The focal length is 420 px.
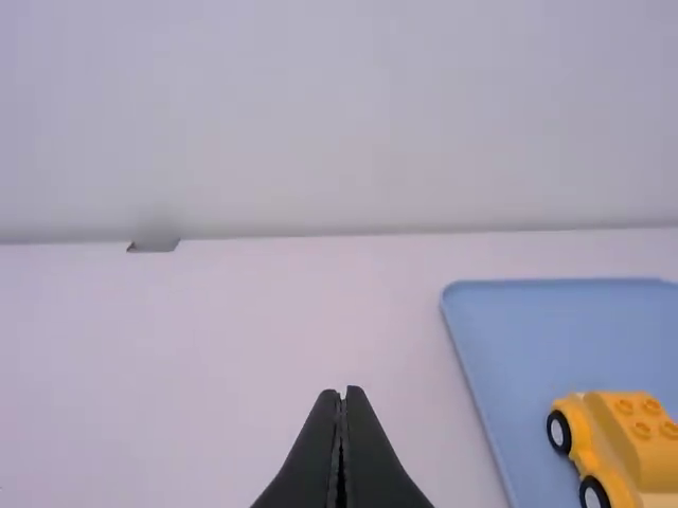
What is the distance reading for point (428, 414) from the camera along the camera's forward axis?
1.060 ft

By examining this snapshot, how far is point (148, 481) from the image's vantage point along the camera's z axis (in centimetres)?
27.7

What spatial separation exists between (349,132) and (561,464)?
1.377 feet

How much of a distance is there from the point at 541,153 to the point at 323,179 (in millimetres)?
294

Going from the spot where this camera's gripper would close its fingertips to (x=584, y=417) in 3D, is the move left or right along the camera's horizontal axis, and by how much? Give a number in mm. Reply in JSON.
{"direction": "right", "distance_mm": 161}

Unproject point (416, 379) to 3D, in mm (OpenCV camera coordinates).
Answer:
(65, 103, 354)

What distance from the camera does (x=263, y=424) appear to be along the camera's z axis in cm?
31.6

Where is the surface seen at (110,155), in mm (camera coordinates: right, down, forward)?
(-304, -138, 545)

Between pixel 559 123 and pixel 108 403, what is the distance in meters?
0.588

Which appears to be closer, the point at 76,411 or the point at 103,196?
the point at 76,411

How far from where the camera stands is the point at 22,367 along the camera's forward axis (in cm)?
36.6

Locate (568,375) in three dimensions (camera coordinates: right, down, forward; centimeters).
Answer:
(19.4, 9.9, 35.2)

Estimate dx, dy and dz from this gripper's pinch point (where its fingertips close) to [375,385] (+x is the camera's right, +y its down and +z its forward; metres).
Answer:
(0.029, 0.072, 0.253)

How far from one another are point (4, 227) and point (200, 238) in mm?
280

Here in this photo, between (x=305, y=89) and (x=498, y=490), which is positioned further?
(x=305, y=89)

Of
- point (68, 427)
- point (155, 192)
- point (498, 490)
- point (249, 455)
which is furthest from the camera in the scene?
point (155, 192)

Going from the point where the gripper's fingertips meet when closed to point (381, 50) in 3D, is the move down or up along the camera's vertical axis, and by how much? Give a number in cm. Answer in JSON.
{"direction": "up", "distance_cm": 28.1}

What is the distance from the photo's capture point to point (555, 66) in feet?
1.633

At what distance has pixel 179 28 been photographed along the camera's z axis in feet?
1.551

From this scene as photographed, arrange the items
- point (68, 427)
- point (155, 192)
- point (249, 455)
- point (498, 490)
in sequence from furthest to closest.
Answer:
point (155, 192), point (68, 427), point (249, 455), point (498, 490)

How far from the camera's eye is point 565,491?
0.265m

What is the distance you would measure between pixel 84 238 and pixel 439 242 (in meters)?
0.493

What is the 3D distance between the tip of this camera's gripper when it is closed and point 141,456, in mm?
266

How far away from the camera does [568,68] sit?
49.8cm

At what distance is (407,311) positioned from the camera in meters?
0.434

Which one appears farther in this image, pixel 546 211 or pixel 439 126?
pixel 546 211

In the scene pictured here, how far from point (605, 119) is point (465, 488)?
19.42 inches
